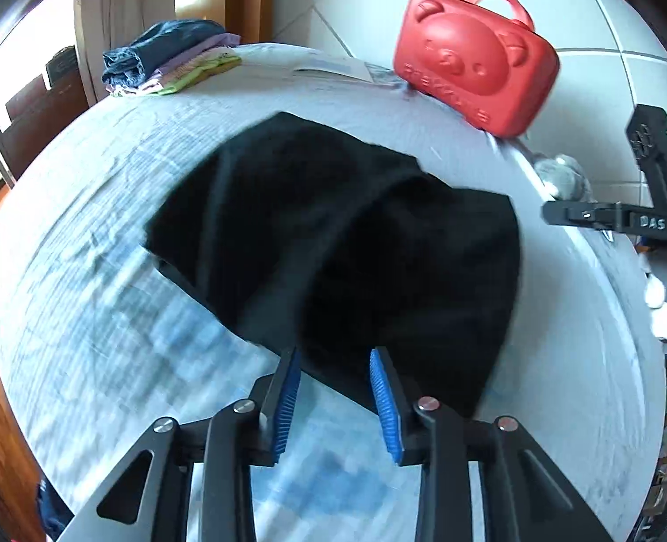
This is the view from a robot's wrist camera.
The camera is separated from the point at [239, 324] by 7 inches.
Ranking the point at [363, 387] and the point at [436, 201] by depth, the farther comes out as the point at [436, 201].
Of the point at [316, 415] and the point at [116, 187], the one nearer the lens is the point at [316, 415].
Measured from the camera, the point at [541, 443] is 6 inches away.
